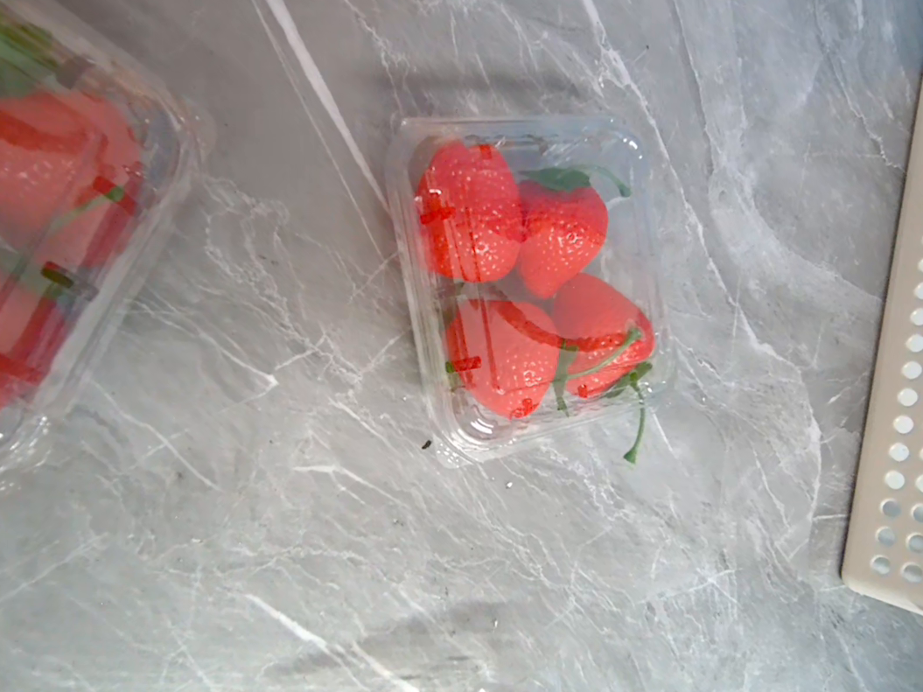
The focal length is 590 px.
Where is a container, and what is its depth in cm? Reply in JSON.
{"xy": [533, 297], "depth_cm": 19.8}
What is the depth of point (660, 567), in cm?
27.6
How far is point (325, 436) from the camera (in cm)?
20.4
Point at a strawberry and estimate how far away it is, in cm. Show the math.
Position in the image: (469, 192)
Endpoints: (420, 217), (521, 206)
Size in the image = sqrt((521 - 420)^2 + (217 - 206)^2) = 102 px
Actual size ≈ 3.4 cm
Depth = focal length * actual size / size in the image = 590 * 3.4 / 102 = 19.7 cm
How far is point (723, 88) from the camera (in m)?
0.29
